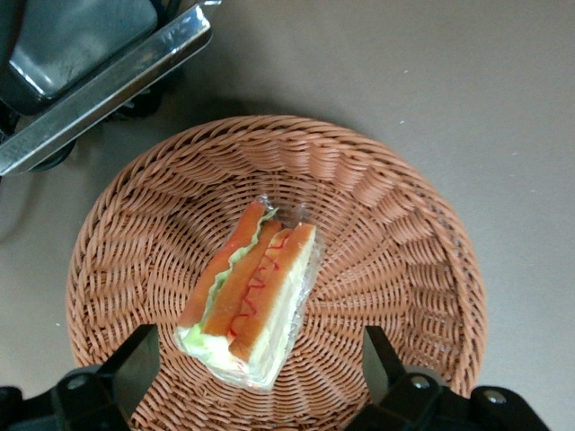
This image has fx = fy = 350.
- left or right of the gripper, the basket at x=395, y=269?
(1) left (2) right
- 2
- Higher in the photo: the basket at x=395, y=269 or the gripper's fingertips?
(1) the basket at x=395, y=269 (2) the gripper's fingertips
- 1
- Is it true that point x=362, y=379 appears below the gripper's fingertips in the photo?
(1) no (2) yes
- 2
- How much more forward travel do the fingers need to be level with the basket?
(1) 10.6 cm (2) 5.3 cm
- 1
